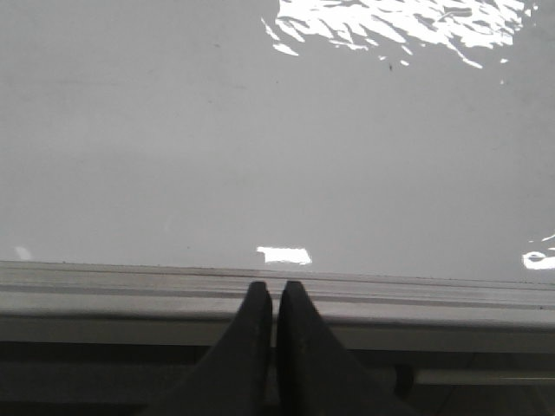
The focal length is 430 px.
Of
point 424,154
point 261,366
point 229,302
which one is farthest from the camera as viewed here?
point 424,154

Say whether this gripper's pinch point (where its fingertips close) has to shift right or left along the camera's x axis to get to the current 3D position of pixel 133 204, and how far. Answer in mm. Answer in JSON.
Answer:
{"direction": "left", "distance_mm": 58}

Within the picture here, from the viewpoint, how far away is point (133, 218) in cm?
17.3

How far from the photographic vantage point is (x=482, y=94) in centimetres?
19.6

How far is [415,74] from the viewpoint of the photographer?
0.192 meters

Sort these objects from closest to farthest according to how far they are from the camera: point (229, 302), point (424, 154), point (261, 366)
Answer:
point (261, 366), point (229, 302), point (424, 154)

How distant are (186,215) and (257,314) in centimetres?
9.1

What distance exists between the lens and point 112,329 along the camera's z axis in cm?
16.6

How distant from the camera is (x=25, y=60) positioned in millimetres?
173

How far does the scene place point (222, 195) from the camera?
0.585 feet

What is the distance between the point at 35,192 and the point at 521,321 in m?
0.208

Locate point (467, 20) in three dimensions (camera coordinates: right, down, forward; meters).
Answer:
(0.087, -0.078, 0.198)

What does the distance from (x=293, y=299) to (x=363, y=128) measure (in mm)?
108

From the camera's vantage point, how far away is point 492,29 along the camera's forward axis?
19.9cm

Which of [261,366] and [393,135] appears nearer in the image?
[261,366]

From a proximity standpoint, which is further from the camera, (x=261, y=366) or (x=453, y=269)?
(x=453, y=269)

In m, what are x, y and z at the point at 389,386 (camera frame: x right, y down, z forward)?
(0.062, 0.108, 0.238)

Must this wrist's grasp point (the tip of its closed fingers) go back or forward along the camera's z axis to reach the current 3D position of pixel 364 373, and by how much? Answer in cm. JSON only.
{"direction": "back", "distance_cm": 4.3}

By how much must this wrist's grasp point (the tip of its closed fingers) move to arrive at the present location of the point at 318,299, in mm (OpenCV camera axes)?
(17, 12, 59)

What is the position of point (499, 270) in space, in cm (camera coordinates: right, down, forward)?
(9.7, 3.5, 19.0)

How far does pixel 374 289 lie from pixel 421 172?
5.5 cm

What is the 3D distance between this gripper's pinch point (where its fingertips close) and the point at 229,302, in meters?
0.058

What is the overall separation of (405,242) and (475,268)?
1.32 inches

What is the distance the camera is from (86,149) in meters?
0.173

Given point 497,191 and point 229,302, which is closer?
point 229,302

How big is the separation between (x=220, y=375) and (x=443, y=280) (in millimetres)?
142

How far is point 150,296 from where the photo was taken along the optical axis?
0.167m
